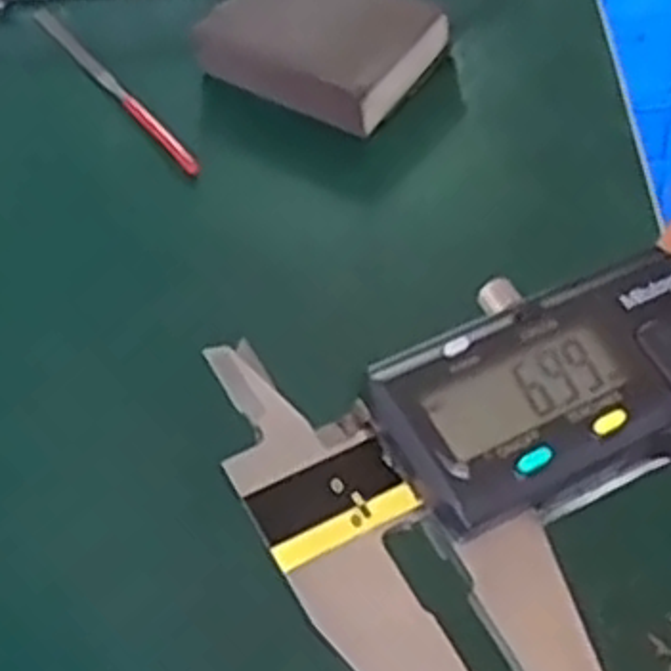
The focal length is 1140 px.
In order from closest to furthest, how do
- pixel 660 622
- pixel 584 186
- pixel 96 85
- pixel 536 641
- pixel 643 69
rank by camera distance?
pixel 536 641 < pixel 660 622 < pixel 584 186 < pixel 96 85 < pixel 643 69

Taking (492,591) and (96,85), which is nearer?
(492,591)

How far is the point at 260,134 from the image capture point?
20.19 inches

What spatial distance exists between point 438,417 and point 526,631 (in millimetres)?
33

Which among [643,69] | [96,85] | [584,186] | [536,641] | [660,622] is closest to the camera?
[536,641]

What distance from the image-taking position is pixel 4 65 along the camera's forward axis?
0.57 meters

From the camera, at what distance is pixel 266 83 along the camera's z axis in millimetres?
518

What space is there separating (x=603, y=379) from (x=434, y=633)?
0.05m

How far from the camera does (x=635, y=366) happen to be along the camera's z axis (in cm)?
17.4

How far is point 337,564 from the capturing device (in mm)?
158

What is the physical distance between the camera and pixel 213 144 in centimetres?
51.3

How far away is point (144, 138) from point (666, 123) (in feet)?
3.05

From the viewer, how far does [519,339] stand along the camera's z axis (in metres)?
0.17

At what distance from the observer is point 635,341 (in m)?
0.17

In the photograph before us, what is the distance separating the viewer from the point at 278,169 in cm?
50.0

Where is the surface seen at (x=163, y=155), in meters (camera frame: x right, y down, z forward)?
(-0.075, -0.079, 0.513)

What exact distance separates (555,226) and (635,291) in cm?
30.2

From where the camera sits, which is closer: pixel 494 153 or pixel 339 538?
pixel 339 538

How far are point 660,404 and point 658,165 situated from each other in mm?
1251

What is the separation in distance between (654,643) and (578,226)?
19.1cm

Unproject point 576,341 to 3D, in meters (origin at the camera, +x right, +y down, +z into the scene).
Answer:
(0.037, 0.001, 0.176)

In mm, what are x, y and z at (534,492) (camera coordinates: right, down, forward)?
(29, 22, 162)

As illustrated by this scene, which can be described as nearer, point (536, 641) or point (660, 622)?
point (536, 641)
